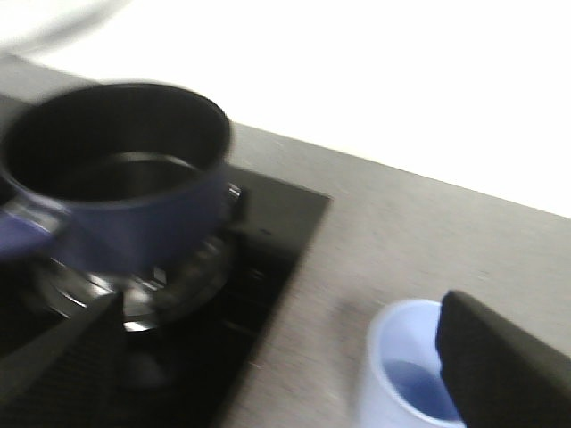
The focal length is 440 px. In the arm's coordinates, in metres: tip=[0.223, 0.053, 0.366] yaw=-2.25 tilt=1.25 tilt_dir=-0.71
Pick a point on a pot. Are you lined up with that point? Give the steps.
Pot: pixel (117, 178)
Spot straight below the gripper: below the picture
Error right in the picture ≈ -0.142 m
Error up in the picture ≈ 0.258 m
Picture right, in the arm's axes = (cos(yaw), sin(yaw)) = (cos(-2.25), sin(-2.25)) = (-0.628, -0.778)
Picture up, in the arm's axes = (-sin(yaw), cos(yaw)) = (0.778, -0.628)
Move = error right * picture right + error up * picture up = -0.142 * (-0.628, -0.778) + 0.258 * (0.778, -0.628) = (0.290, -0.052) m
Goal = tip + move = (0.223, 0.053) + (0.290, -0.052) = (0.513, 0.001) m
Length of the move = sqrt(0.290^2 + (-0.052)^2) = 0.295 m
Lined up (within 0.02 m)? 0.295 >= 0.02, so no
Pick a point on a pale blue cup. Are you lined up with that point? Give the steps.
Pale blue cup: pixel (406, 375)
Spot straight below the gripper: below the picture
Error right in the picture ≈ 0.101 m
Error up in the picture ≈ 0.098 m
Picture right, in the arm's axes = (cos(yaw), sin(yaw)) = (cos(-2.25), sin(-2.25)) = (-0.628, -0.778)
Picture up, in the arm's axes = (-sin(yaw), cos(yaw)) = (0.778, -0.628)
Move = error right * picture right + error up * picture up = 0.101 * (-0.628, -0.778) + 0.098 * (0.778, -0.628) = (0.013, -0.140) m
Goal = tip + move = (0.223, 0.053) + (0.013, -0.140) = (0.236, -0.087) m
Length of the move = sqrt(0.013^2 + (-0.140)^2) = 0.141 m
Lined up (within 0.02 m)? 0.141 >= 0.02, so no
